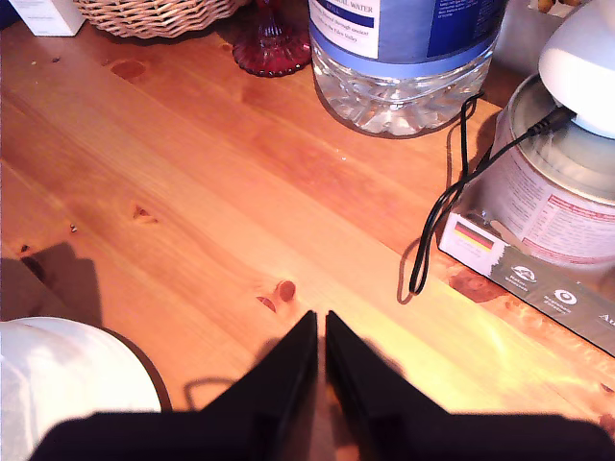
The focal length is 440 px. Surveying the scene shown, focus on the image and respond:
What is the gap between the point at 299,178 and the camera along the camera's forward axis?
0.381 metres

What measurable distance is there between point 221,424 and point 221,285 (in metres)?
0.284

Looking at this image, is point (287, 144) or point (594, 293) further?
point (287, 144)

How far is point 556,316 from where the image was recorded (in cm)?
29.4

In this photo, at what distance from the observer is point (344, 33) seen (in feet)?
1.027

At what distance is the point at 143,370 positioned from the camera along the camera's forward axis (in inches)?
11.16

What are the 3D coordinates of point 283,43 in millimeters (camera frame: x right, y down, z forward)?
(-30, -189, 443)

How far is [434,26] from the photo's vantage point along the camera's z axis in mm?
292

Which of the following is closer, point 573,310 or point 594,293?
point 594,293

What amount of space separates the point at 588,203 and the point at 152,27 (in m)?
0.438

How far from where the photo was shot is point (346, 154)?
391 millimetres

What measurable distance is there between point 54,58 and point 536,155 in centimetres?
50.6

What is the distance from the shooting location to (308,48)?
45.2 cm

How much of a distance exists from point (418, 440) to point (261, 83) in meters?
0.436

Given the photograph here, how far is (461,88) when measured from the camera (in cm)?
35.8

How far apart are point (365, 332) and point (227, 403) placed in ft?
0.771

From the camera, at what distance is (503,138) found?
25.6 cm

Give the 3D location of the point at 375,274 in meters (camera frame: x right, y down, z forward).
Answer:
(0.047, 0.033, 0.329)

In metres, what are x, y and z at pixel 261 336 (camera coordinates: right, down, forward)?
(-0.036, 0.076, 0.310)

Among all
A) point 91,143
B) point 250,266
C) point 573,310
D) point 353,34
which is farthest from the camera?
point 91,143

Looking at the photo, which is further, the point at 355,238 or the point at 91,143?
the point at 91,143

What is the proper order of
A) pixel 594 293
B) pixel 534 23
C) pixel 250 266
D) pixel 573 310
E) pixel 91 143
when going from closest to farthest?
pixel 594 293
pixel 573 310
pixel 250 266
pixel 534 23
pixel 91 143
